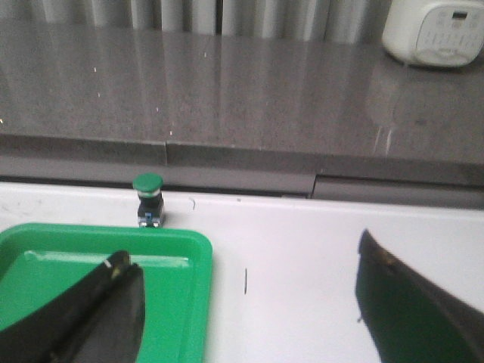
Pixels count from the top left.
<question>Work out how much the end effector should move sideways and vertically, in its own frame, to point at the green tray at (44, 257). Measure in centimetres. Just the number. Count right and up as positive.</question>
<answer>[-24.8, -19.1]</answer>
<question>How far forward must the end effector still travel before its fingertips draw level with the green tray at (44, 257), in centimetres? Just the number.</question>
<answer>30.1</answer>
